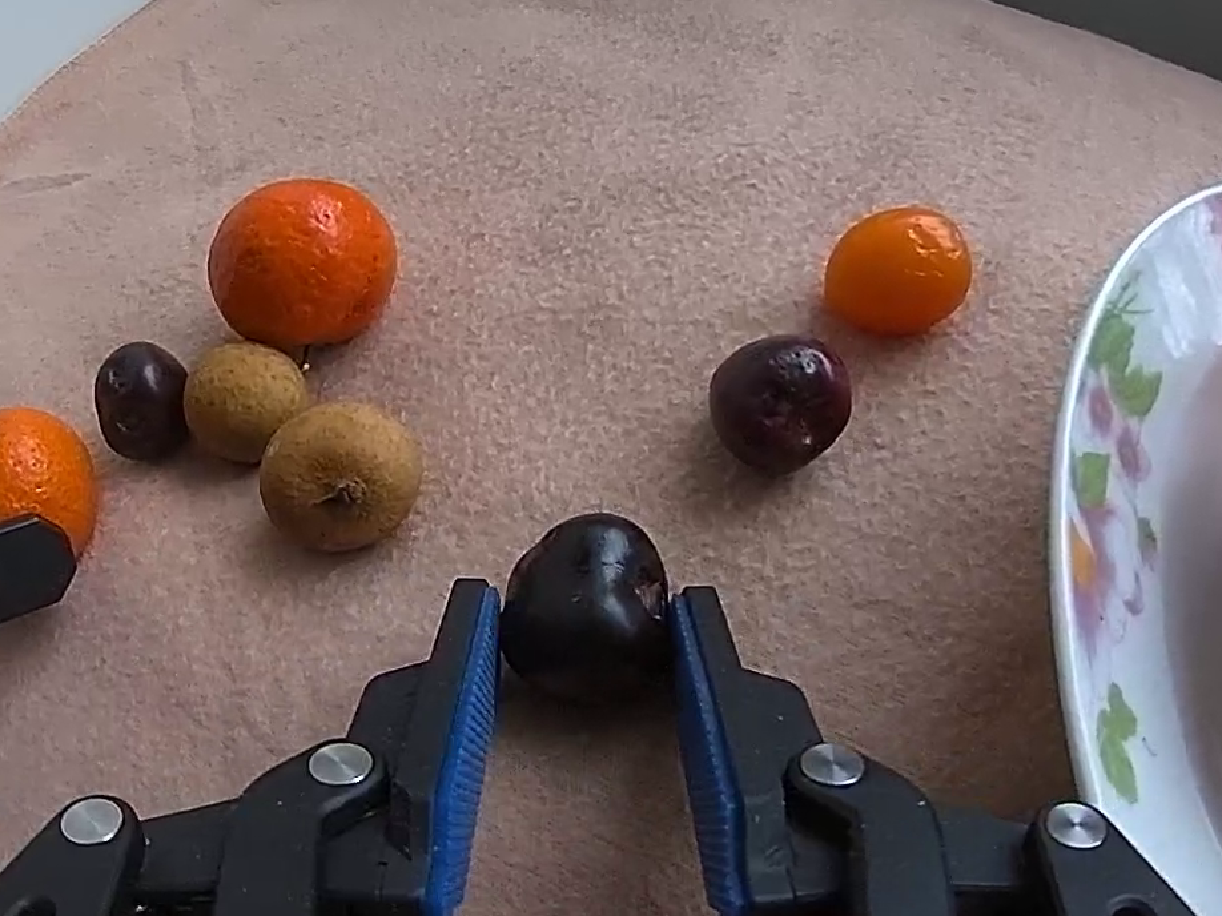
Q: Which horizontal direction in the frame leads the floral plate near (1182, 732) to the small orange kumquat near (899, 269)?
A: left
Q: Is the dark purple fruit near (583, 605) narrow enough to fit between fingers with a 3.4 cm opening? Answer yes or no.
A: Yes
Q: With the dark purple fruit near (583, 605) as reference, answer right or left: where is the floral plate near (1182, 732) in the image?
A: right
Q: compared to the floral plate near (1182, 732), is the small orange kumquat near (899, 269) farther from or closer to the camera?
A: farther
